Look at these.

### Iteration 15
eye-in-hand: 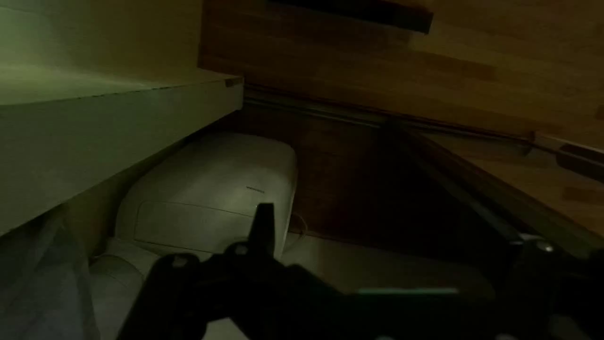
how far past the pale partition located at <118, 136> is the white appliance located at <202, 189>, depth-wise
47.0 cm
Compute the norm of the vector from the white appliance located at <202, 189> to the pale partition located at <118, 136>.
47.9 cm
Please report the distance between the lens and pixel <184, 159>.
104.4 cm
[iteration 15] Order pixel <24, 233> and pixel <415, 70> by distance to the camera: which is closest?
Pixel <24, 233>
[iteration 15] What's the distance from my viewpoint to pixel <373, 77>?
147.9 cm

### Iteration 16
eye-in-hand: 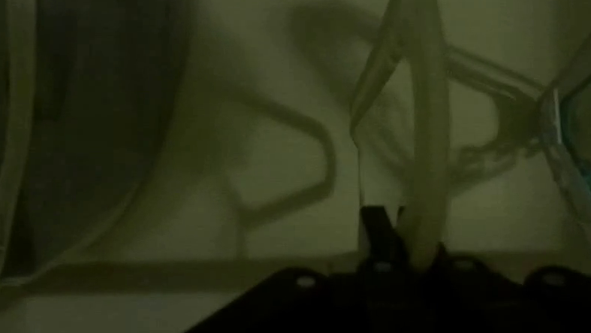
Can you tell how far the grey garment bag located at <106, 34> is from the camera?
45.6 cm
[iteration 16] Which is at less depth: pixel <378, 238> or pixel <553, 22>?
Pixel <378, 238>
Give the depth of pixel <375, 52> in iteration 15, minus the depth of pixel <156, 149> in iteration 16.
86.3 cm
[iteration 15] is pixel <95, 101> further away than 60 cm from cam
Nope
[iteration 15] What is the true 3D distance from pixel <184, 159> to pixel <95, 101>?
70.5 cm
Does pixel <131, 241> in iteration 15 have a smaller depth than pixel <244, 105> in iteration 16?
Nope
